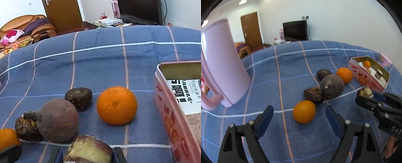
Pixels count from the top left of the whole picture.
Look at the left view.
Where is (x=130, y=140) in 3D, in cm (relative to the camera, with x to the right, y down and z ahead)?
(3.2, 6.1, 15.4)

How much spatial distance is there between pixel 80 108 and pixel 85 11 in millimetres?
4067

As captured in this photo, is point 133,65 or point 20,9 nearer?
point 133,65

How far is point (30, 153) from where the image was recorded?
0.156m

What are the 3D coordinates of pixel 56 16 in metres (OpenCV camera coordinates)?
(-1.095, -1.778, 3.849)

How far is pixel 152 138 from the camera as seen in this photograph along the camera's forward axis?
0.152m

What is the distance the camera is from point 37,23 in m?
3.133

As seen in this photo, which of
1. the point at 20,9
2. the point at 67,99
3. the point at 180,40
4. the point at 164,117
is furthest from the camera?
the point at 20,9

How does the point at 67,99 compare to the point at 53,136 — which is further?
the point at 67,99

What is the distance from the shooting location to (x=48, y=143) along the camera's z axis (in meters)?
0.167

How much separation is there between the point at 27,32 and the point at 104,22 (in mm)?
1883

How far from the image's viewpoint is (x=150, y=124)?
6.67 inches

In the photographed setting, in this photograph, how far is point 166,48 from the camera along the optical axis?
0.813 ft

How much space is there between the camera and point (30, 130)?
16.3 centimetres

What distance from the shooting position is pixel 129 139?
0.156 metres

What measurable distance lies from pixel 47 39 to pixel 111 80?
0.598 ft

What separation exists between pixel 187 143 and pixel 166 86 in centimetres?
6.4

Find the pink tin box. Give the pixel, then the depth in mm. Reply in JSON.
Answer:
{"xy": [171, 124], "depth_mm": 141}
